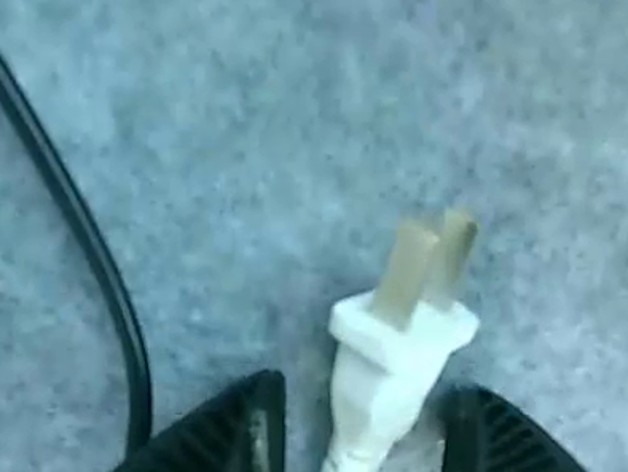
> The point at (381, 351) and the white two-prong plug seen at (392, 342): distance?
0.002 m.
> How far is the point at (571, 70) located from the point at (185, 332)?
0.070 m.
> What's the range from the camera to the point at (185, 332)?
0.112 m.
> If I'm looking through this camera, how far away is the point at (549, 56)?
0.104 m.
> What depth does the camera see the white two-prong plug seen at (392, 342) at?
0.098 m.
